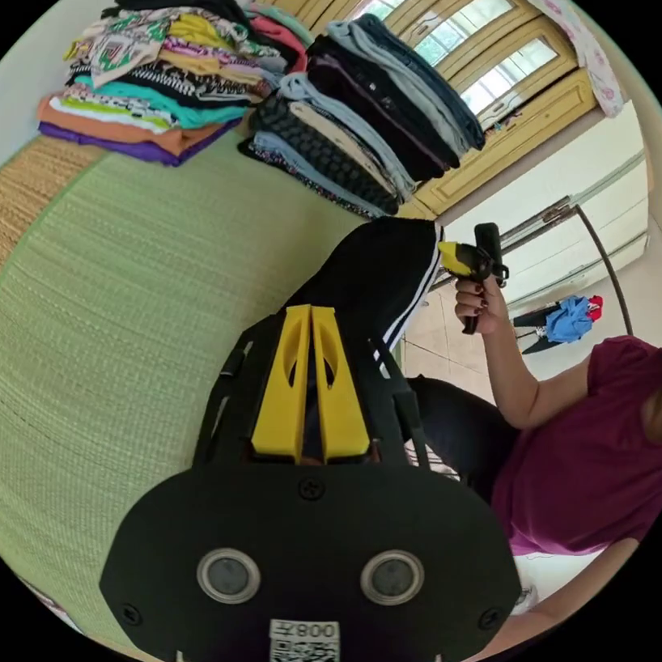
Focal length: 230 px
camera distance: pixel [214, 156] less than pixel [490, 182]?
yes
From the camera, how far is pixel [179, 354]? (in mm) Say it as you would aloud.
two hundred eighty-four millimetres
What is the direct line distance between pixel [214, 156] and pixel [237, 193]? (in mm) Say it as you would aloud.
one hundred forty-seven millimetres
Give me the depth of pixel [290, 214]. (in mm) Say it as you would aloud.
five hundred millimetres
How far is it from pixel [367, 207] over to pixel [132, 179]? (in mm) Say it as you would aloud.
six hundred ten millimetres
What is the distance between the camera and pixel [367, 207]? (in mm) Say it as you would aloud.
six hundred sixteen millimetres
